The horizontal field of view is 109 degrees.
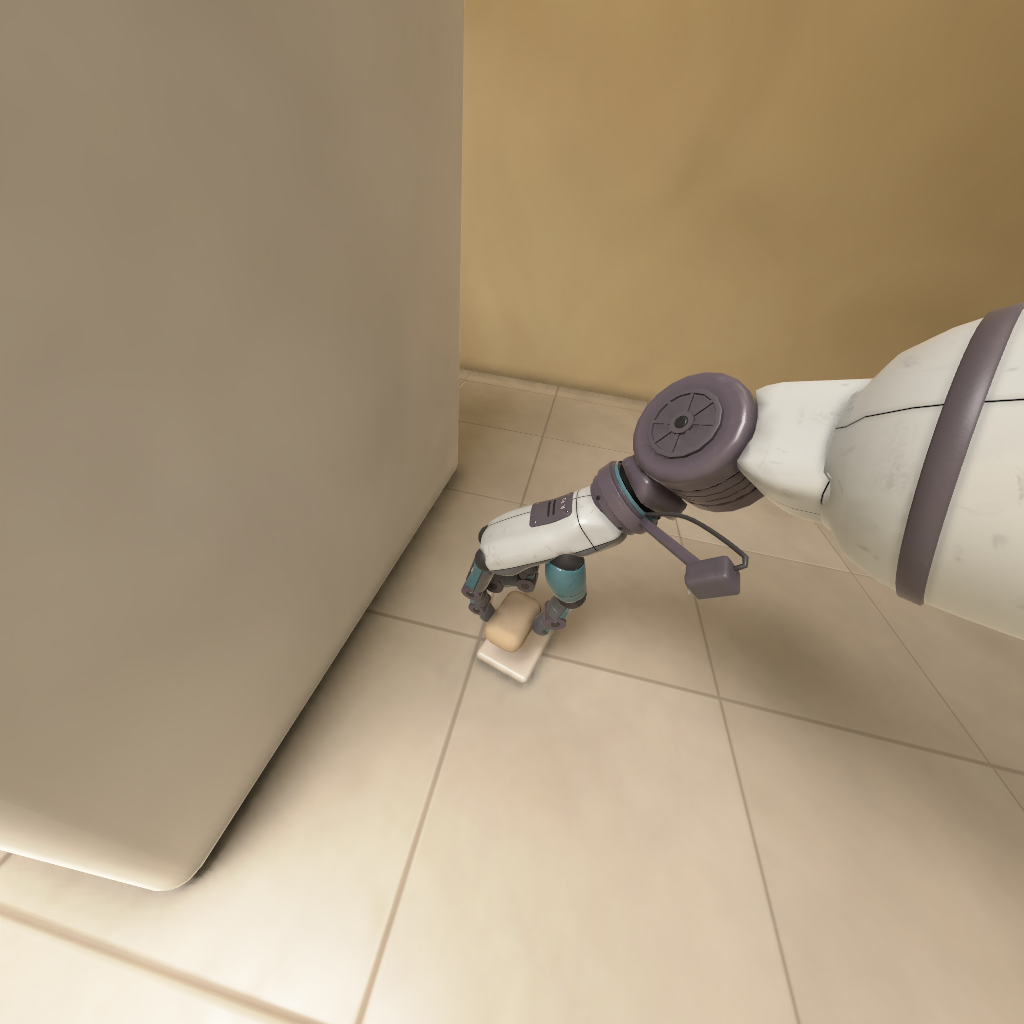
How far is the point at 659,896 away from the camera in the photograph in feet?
0.990

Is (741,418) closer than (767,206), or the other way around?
(741,418)

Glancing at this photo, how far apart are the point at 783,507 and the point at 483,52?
4.042 ft

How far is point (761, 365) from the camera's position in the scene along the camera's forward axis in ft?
3.578

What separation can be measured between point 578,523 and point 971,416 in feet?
0.662

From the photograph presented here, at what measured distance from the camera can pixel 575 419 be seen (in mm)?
1044

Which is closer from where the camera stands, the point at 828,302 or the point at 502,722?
the point at 502,722

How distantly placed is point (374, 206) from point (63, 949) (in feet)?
1.971

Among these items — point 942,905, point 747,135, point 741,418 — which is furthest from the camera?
point 747,135

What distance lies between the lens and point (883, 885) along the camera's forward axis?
32.2cm

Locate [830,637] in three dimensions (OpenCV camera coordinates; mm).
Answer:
(464, 183, 530)

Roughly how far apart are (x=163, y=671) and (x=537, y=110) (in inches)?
49.99

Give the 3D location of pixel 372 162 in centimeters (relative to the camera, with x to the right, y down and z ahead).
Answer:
(-11.6, -29.0, 30.2)

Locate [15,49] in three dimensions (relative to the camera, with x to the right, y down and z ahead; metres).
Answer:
(-0.163, -0.152, 0.119)

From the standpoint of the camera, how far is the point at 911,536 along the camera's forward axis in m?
0.147

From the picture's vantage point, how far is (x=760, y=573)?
2.037 feet

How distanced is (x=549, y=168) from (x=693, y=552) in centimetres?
101.3

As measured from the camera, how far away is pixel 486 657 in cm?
43.8

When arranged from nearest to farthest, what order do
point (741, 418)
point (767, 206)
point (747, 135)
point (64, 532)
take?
point (64, 532) → point (741, 418) → point (747, 135) → point (767, 206)

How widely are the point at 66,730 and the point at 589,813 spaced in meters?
0.374

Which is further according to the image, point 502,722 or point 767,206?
point 767,206

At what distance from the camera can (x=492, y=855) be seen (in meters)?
0.311

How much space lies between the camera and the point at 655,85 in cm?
81.1
